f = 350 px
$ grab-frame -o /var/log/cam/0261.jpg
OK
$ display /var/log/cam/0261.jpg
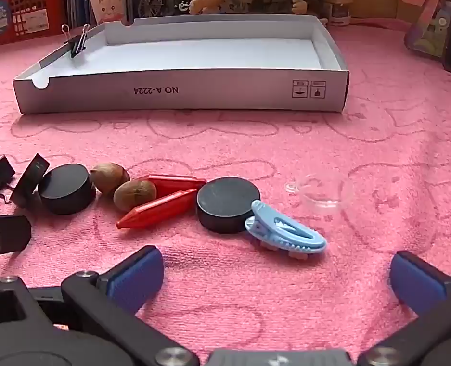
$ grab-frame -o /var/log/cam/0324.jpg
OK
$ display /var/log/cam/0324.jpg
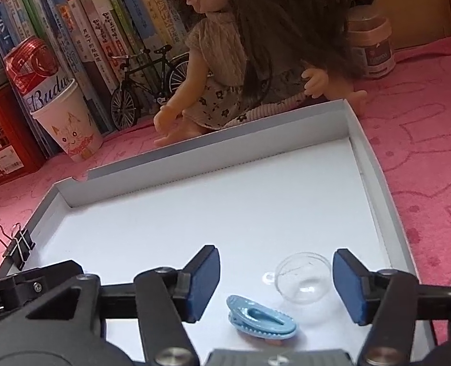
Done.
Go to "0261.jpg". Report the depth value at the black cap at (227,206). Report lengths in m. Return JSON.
{"estimate_m": 0.178}

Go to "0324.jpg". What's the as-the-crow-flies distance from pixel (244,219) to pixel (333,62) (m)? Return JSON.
{"estimate_m": 0.163}

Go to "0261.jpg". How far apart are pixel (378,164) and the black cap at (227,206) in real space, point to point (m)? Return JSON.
{"estimate_m": 0.105}

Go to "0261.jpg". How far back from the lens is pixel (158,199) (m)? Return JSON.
{"estimate_m": 0.184}

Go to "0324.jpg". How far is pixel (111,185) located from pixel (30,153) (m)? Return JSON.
{"estimate_m": 0.288}

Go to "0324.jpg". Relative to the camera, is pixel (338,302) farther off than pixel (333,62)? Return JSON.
{"estimate": false}

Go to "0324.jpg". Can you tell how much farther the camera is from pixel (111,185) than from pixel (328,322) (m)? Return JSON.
{"estimate_m": 0.172}

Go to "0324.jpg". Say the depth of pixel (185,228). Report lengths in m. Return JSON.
{"estimate_m": 0.261}

